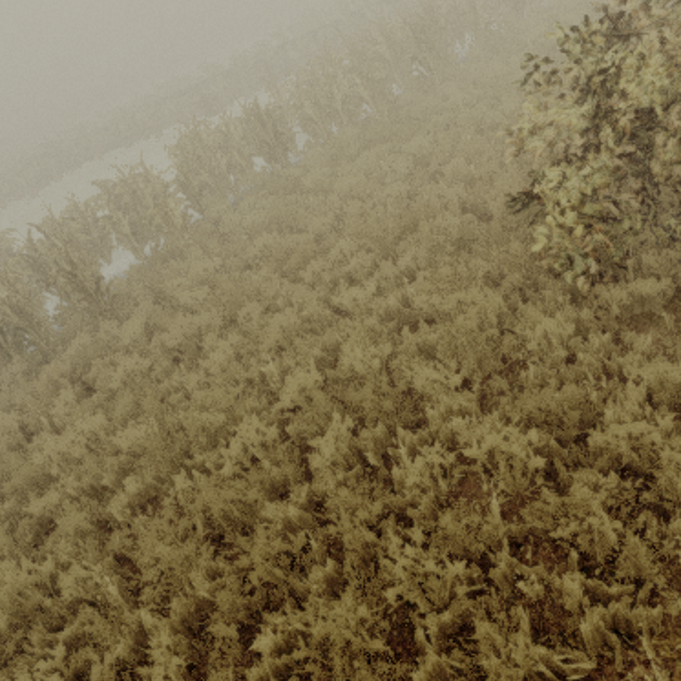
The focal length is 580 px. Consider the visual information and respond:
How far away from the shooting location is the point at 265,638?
4482 millimetres

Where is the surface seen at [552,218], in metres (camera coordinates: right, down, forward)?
(2.04, -1.20, 5.62)

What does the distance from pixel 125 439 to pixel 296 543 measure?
2992 millimetres

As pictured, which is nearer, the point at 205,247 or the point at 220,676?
the point at 220,676

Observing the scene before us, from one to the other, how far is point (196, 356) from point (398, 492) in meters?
4.63

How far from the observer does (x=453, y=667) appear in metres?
3.92

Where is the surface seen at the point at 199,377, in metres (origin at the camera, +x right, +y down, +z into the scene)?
(-1.85, 0.45, 7.68)

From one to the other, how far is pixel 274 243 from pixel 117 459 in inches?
165

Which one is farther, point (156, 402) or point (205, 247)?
point (205, 247)

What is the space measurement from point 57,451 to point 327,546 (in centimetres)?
407

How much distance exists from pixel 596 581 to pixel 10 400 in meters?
9.53

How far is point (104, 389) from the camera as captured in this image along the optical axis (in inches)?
340

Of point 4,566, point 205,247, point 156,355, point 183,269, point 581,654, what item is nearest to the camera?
point 581,654

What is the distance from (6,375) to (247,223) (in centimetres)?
510

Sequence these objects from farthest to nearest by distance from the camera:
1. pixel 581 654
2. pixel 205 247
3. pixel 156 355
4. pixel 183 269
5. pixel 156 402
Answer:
1. pixel 183 269
2. pixel 205 247
3. pixel 156 355
4. pixel 156 402
5. pixel 581 654

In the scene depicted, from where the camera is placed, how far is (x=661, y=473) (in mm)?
4144

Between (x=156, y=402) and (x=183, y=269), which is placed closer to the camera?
(x=156, y=402)

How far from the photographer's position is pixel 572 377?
17.7ft

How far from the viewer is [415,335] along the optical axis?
21.7ft

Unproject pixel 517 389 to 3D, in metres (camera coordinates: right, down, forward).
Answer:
(1.70, 0.46, 5.71)

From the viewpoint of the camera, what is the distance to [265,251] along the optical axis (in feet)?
32.6
